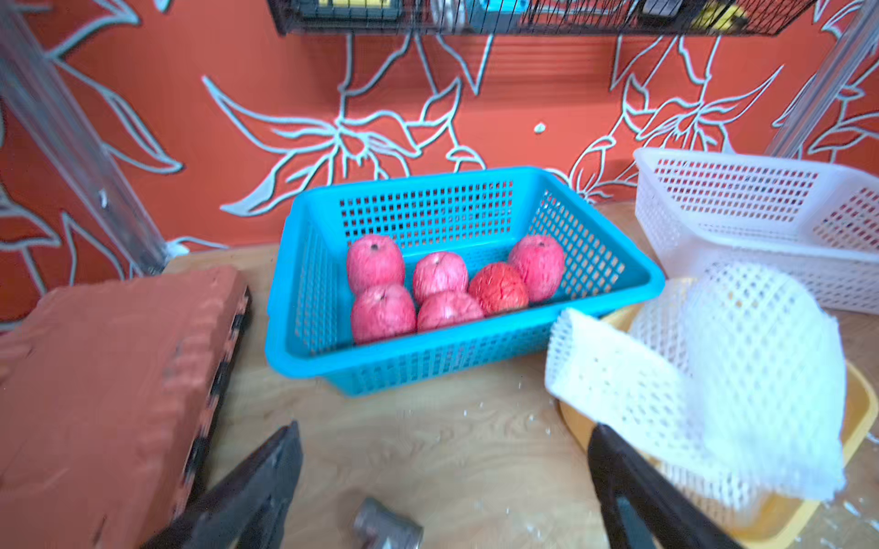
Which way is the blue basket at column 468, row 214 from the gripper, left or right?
Right.
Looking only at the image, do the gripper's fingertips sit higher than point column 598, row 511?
Yes.
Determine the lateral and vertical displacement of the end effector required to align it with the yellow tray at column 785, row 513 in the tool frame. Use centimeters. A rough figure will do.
Right: 21 cm / down: 12 cm.
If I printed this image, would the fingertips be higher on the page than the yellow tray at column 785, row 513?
Yes.
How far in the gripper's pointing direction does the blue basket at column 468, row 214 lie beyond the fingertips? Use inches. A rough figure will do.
15 in.
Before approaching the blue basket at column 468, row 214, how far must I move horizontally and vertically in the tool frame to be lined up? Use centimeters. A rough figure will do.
Right: 4 cm / down: 6 cm.
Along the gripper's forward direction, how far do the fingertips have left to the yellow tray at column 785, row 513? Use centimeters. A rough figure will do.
4 cm.
